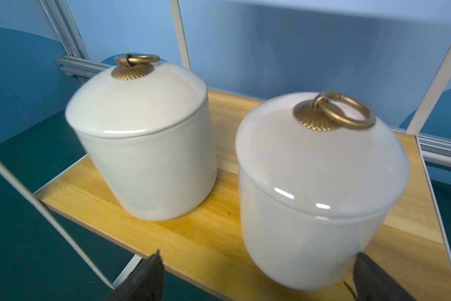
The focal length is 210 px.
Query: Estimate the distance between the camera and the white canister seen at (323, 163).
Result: Approximately 8.8 cm
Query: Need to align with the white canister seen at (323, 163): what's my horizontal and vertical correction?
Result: 2.9 cm to the right and 4.3 cm up
